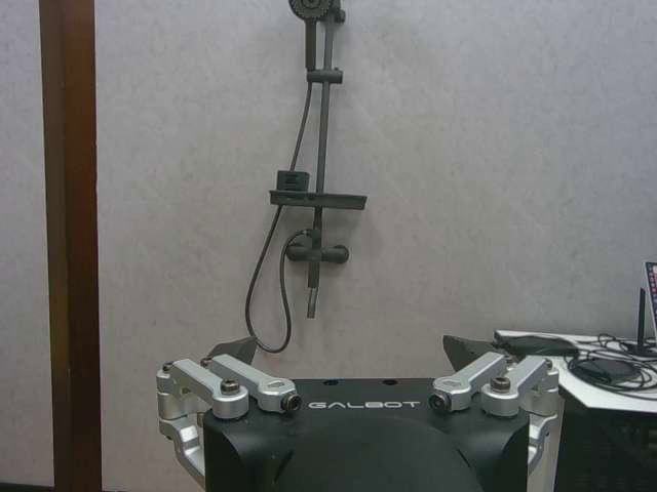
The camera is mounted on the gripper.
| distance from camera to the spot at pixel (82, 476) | 18.5 inches |
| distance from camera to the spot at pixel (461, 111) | 47.7 inches |
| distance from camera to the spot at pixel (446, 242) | 49.3 inches |
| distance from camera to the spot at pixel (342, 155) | 48.9 inches |
